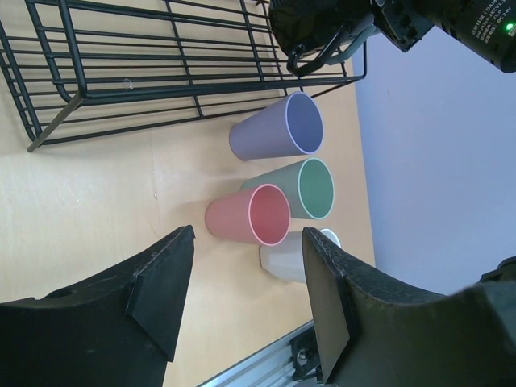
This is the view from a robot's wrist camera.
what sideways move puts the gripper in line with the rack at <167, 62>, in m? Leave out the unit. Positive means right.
-0.119
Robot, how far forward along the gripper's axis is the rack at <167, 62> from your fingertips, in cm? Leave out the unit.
33.0
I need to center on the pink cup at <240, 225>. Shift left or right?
left
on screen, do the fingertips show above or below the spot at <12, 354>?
Above
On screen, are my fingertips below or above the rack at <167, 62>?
Below
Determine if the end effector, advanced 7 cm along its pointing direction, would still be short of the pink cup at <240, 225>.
Yes
